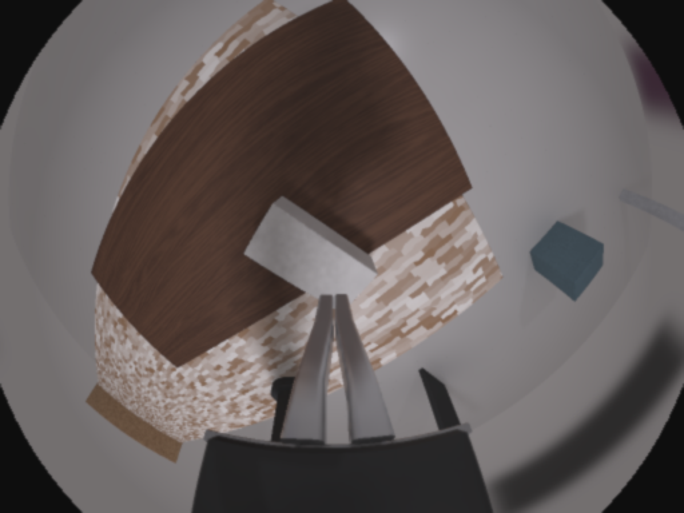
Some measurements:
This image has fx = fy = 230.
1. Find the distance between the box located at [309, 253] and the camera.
Roughly 8.8 inches
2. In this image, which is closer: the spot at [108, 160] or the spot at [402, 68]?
The spot at [402, 68]
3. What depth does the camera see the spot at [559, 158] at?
Roughly 38.3 inches
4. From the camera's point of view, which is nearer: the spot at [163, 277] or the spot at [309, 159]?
The spot at [309, 159]
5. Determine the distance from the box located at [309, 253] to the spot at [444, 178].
Roughly 7.0 inches
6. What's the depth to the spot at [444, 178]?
Roughly 9.4 inches
